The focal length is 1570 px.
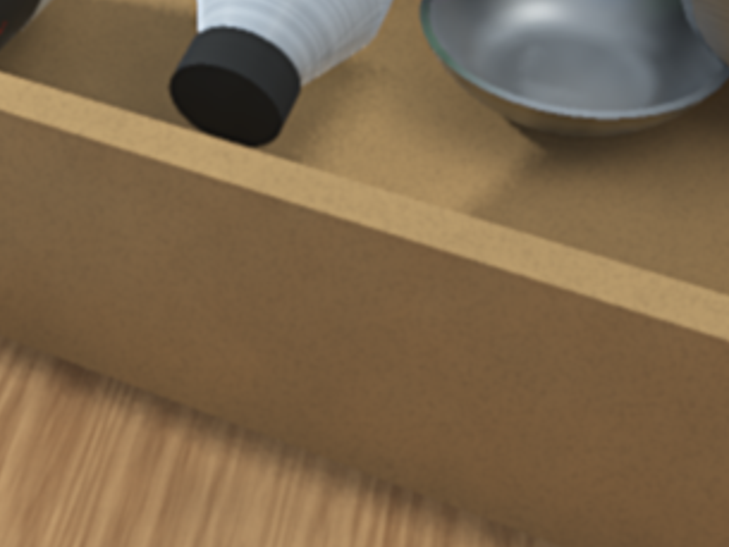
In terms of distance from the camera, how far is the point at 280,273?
34.6 cm

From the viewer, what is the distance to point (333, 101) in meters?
0.478

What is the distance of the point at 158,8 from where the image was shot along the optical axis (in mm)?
509

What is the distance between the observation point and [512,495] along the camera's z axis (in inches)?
14.27
